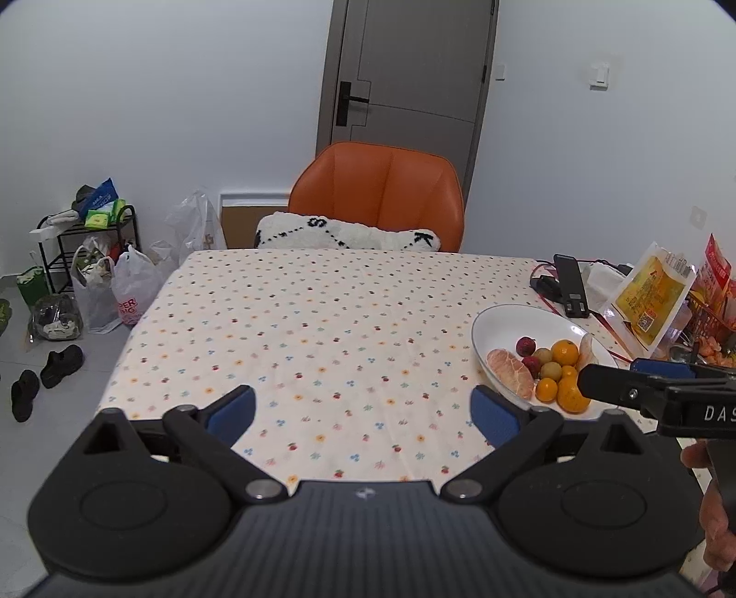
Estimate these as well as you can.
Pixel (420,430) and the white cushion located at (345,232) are 0.633 m apart.
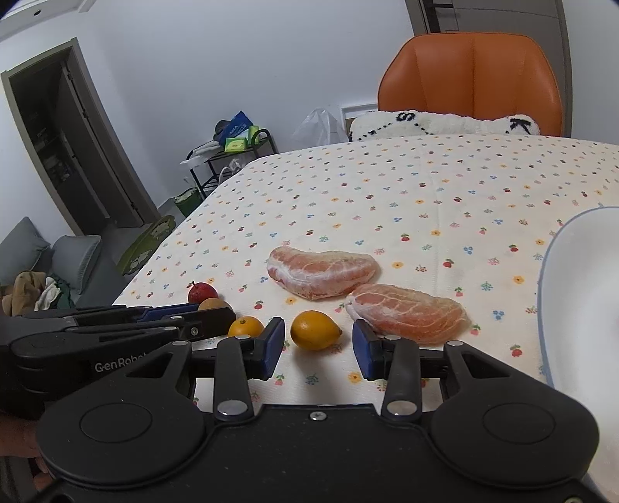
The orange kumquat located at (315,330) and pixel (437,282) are 0.086 m apart.
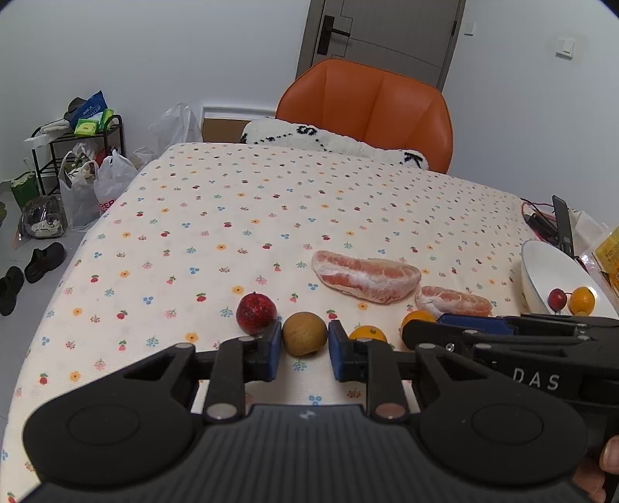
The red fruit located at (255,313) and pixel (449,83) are 1.821 m apart.
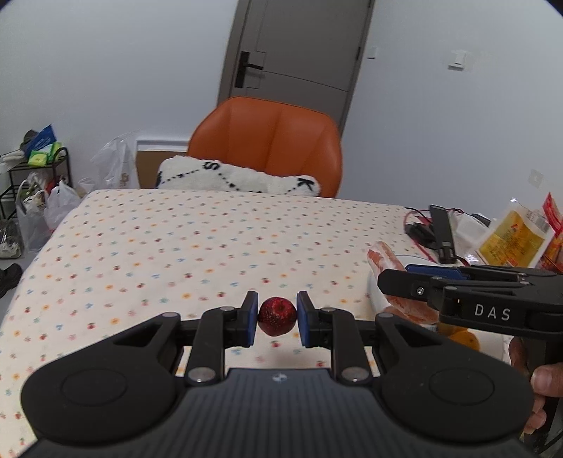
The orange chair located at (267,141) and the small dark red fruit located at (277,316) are 0.745 m apart.
